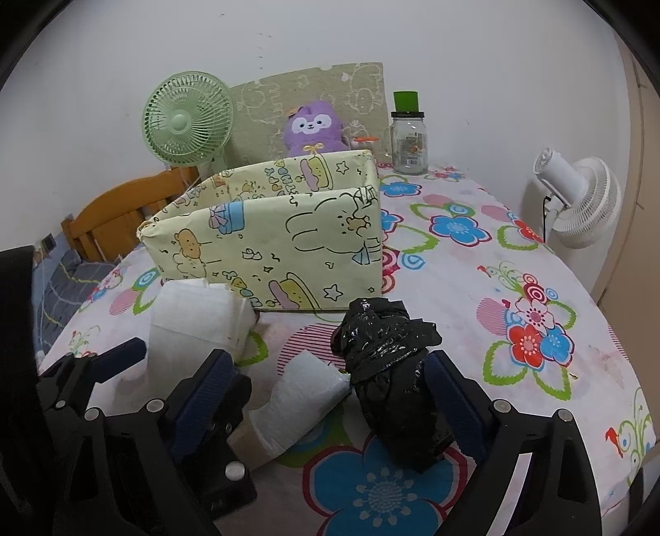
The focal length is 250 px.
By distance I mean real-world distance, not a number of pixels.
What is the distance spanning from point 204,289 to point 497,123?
0.772 m

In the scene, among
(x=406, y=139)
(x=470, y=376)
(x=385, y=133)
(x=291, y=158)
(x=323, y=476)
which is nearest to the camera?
(x=323, y=476)

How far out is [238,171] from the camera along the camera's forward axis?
0.275m

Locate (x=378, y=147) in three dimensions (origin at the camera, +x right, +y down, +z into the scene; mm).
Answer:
(114, -307, 513)

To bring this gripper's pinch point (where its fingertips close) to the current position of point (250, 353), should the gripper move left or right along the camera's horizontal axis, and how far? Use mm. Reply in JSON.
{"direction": "left", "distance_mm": 59}

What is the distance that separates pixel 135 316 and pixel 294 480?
0.254 metres

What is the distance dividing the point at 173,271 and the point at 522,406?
0.273m

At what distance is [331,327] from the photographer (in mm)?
189

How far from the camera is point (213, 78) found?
0.329 metres

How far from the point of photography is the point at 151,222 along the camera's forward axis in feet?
0.569

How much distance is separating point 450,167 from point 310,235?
21.18 inches

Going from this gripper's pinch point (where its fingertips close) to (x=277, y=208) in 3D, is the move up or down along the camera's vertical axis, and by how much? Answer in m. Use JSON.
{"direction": "up", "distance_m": 0.080}

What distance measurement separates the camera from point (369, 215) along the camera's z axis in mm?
143

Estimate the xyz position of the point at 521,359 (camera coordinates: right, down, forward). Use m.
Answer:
(0.134, 0.054, 0.133)

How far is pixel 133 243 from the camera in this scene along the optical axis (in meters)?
0.772

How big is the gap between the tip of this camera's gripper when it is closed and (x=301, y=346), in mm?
54

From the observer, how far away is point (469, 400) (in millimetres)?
70

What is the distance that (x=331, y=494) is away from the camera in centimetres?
9.5

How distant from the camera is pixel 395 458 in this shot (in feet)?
0.333

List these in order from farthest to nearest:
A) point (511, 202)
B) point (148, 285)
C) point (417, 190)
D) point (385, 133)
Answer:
1. point (511, 202)
2. point (385, 133)
3. point (417, 190)
4. point (148, 285)

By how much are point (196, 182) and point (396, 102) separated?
581 mm

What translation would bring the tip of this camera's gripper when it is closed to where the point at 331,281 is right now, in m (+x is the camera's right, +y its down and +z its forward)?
(0.001, -0.037, 0.047)

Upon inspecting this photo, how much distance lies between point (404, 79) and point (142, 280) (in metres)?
0.697

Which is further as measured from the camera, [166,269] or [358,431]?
[166,269]

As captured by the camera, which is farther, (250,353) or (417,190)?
(417,190)

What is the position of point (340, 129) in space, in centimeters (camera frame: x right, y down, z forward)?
(2.7, -34.2, 49.5)

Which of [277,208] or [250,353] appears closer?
[277,208]
